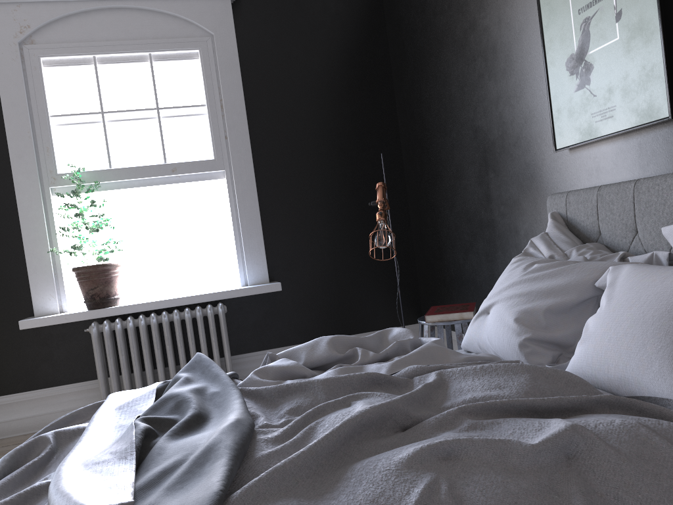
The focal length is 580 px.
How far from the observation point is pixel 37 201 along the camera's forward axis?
451 cm

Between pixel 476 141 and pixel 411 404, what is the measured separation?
275 cm

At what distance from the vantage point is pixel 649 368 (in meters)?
1.64

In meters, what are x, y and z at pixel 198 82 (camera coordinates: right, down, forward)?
(-1.15, -1.51, 4.84)

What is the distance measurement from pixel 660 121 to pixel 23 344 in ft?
15.1

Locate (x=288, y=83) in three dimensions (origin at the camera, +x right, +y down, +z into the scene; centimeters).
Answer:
(-42, -158, 512)

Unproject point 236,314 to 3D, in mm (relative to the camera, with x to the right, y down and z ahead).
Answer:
(-865, 435, 5029)

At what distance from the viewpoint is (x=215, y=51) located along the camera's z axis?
4.85 meters

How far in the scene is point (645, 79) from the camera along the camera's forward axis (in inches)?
97.4

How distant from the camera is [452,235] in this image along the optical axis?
15.1 feet

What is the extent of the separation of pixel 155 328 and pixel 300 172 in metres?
1.82

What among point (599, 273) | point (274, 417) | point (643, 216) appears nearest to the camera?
point (274, 417)

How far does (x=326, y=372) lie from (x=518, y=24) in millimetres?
2419

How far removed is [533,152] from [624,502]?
255cm

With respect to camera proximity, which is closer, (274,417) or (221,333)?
(274,417)

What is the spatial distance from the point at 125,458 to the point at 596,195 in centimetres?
227

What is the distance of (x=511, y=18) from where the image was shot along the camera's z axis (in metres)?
3.43

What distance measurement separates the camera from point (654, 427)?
1.38 metres

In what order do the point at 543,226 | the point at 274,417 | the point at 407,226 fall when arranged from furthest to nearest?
the point at 407,226 → the point at 543,226 → the point at 274,417

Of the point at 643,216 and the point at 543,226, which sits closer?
the point at 643,216

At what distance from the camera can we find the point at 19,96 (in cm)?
447

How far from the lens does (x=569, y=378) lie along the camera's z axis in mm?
1758

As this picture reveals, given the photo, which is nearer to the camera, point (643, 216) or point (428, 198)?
point (643, 216)
